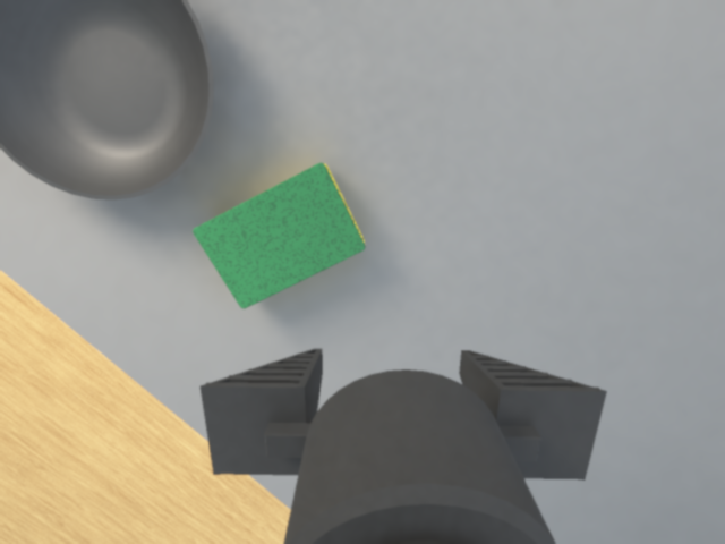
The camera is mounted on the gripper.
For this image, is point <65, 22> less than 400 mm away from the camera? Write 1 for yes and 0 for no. 1
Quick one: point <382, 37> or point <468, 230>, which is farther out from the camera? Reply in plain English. Comparing point <468, 230> with point <382, 37>, the object at greater depth is point <468, 230>.
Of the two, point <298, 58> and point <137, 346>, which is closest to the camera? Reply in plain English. The nearer to the camera, of point <298, 58> and point <137, 346>, is point <298, 58>.
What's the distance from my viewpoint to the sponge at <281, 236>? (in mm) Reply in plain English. Measured from the camera, the sponge at <281, 236> is 260 mm away.
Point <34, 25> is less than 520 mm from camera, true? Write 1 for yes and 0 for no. 1
